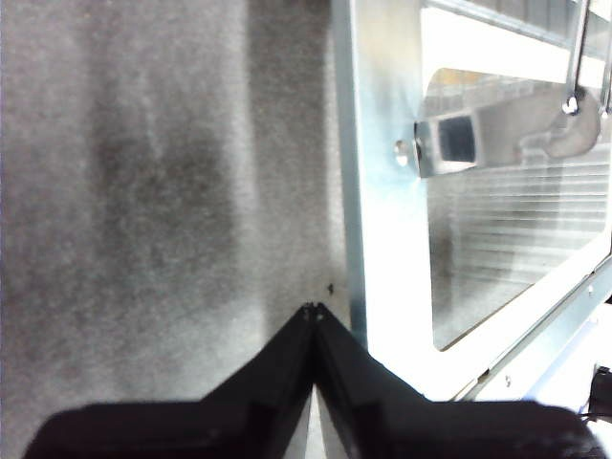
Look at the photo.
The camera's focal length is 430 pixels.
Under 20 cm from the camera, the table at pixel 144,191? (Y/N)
Y.
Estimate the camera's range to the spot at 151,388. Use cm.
Approximately 15.0 cm.
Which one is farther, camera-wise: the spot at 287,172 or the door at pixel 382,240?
The spot at 287,172.
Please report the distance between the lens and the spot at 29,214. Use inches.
Approximately 4.8 in.
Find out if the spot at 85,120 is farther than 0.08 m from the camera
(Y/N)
Y.
